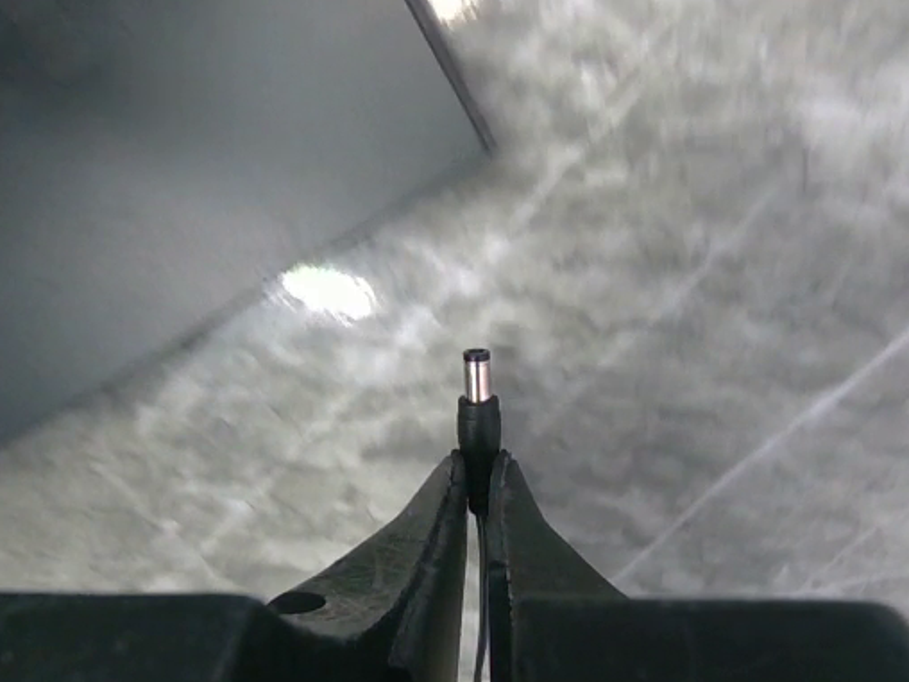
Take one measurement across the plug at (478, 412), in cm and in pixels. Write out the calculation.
Real span ~ 3.3 cm
Endpoints: (478, 349), (478, 516)
Span in pixels = 516 - 349 = 167 px
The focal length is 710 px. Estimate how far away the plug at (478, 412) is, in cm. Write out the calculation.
Distance = focal length * real span / span in pixels = 710 * 3.3 / 167 = 14.0 cm
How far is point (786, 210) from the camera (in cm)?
13.6
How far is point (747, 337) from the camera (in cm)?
14.6
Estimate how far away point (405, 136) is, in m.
0.117
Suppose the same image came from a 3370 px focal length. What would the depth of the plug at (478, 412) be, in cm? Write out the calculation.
Distance = focal length * real span / span in pixels = 3370 * 3.3 / 167 = 66.6 cm
